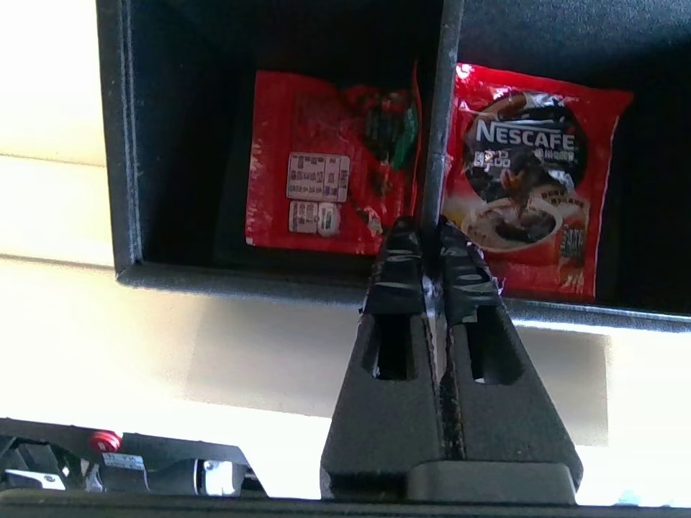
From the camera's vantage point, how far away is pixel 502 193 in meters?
0.16

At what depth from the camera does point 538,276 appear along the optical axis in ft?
0.52

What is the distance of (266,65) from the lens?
165 mm

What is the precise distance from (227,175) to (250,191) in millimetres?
12

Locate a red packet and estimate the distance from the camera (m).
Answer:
(322, 165), 0.167 m

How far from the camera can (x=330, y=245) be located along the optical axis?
0.561 ft

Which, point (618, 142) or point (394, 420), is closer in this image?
point (394, 420)

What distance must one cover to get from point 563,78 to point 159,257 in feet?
0.45

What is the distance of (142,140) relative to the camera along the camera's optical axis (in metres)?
0.13

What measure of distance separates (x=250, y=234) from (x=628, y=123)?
5.48 inches

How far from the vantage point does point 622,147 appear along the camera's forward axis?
0.504 feet

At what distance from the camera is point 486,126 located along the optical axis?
0.15m

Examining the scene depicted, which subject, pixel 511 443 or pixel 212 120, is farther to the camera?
pixel 212 120

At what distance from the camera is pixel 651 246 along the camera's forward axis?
14.5 centimetres

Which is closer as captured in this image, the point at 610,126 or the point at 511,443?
the point at 511,443

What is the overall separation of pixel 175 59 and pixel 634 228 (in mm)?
157

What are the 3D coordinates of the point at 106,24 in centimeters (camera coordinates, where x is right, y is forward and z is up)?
(-5.7, 11.5, 5.6)

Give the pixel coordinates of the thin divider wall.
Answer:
[440, 108]

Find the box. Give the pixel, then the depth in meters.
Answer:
(129, 144), 0.124 meters

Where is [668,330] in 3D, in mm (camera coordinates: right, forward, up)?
(89, 121, -20)
